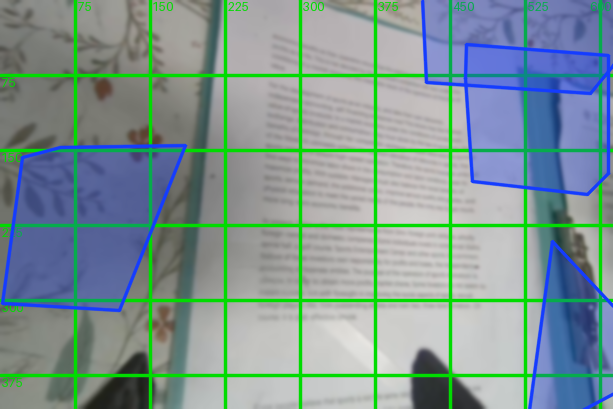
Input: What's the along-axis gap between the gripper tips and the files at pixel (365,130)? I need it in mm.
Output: 143 millimeters
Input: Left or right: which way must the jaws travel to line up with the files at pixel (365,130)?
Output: Right
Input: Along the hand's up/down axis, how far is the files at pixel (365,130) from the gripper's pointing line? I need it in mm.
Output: Up by 11 millimeters
